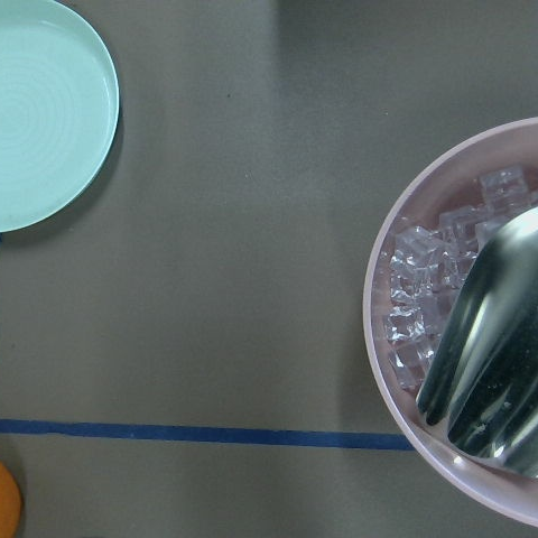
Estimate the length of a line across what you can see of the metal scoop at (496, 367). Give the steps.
True span ≈ 12.3 cm
Edge pixels: (496, 234), (496, 466)
Apparent span = 466 - 234 = 232 px
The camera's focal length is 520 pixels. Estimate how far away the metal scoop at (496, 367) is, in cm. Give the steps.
Depth = focal length × true span / apparent span = 520 × 12.3 / 232 = 27.6 cm
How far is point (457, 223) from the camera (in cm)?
31.5
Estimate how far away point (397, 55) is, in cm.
37.2
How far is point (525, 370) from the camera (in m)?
0.266
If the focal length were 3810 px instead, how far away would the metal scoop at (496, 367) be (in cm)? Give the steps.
Depth = focal length × true span / apparent span = 3810 × 12.3 / 232 = 202.0 cm
